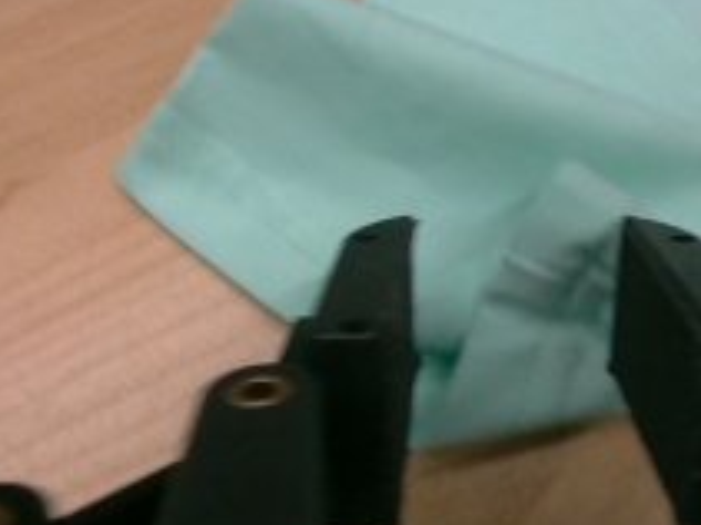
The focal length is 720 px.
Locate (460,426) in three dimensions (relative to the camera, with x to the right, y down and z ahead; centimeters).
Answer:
(1.6, 2.4, 10.5)

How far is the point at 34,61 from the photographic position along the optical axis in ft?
0.534

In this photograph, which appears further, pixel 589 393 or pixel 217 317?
pixel 217 317

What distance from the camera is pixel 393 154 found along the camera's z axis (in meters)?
0.121

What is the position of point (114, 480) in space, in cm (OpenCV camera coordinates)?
(-3.7, 3.5, 12.2)

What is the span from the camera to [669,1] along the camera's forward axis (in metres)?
0.146

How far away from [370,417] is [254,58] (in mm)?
75

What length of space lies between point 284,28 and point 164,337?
5.7 cm

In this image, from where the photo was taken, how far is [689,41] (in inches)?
5.46

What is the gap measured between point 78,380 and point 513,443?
74 mm

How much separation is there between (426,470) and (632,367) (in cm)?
3.9

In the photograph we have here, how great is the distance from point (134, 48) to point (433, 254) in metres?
0.085

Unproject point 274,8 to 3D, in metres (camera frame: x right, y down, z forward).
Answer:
(-0.012, -0.043, 0.126)

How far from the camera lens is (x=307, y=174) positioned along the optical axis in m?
0.124

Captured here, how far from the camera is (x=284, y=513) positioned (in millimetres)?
57

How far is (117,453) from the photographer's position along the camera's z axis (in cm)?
12.3

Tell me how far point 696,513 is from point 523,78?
0.242ft

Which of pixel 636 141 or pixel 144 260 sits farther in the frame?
pixel 144 260

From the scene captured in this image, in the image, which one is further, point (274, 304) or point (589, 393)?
point (274, 304)

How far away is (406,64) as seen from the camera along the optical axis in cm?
12.0

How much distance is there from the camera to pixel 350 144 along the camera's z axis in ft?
0.401
